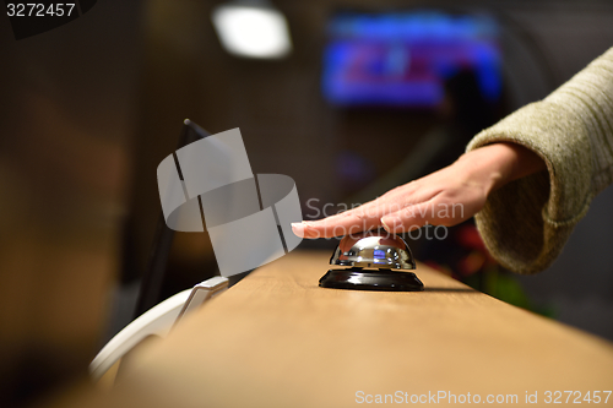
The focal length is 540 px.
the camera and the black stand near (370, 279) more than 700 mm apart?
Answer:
no
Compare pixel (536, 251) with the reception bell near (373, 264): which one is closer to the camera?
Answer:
the reception bell near (373, 264)
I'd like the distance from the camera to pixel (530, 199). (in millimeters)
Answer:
576 mm
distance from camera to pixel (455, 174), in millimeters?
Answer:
502 mm
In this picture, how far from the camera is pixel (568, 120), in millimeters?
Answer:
514 mm
